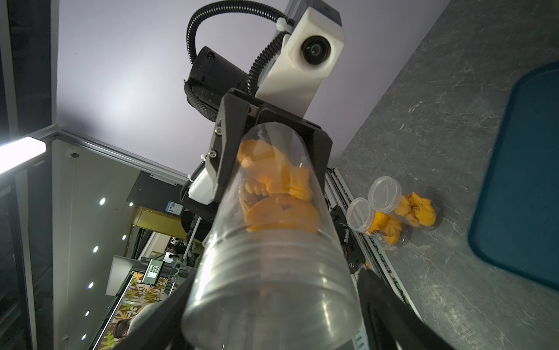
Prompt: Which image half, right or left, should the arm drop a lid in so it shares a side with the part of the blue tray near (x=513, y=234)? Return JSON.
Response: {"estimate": "right"}

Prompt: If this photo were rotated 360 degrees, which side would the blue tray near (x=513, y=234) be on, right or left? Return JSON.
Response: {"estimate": "right"}

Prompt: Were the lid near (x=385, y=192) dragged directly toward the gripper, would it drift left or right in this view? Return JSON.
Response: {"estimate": "left"}

